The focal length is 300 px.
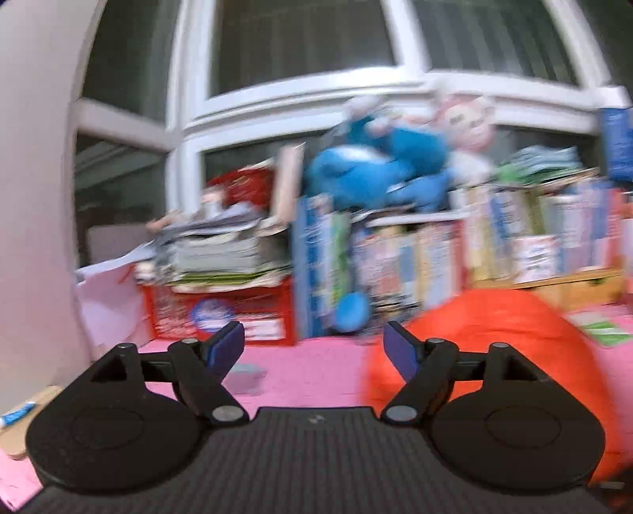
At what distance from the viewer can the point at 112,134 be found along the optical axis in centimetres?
51.6

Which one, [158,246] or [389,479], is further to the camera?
[158,246]

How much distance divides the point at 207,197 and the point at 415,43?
0.667 metres

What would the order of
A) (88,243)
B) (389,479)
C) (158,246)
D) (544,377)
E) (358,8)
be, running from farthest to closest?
(358,8)
(158,246)
(88,243)
(544,377)
(389,479)

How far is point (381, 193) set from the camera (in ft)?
1.856

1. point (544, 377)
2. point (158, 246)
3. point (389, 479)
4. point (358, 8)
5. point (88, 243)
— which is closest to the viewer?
point (389, 479)

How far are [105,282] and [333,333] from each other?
0.487 m

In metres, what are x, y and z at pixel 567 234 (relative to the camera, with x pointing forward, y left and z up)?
(0.486, -0.570, 0.046)

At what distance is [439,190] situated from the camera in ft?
1.819

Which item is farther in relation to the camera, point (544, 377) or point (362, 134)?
point (362, 134)

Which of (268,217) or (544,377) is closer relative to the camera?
(544,377)

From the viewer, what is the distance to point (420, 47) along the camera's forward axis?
0.614 m

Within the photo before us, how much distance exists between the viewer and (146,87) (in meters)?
0.676

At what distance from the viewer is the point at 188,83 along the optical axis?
0.742 meters

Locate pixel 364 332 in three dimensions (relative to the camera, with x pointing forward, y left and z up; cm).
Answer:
(54.8, -9.3, -14.7)

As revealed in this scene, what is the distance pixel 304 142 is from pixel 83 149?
1.787 ft

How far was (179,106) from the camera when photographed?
2.445 feet

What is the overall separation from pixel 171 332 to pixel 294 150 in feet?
1.579

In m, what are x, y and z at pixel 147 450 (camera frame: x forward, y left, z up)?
(0.043, 0.034, -0.039)

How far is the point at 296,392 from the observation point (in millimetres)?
387

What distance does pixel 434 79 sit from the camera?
61.6 cm

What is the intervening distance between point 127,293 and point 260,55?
2.722ft

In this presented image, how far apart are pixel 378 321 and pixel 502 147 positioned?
0.581 meters
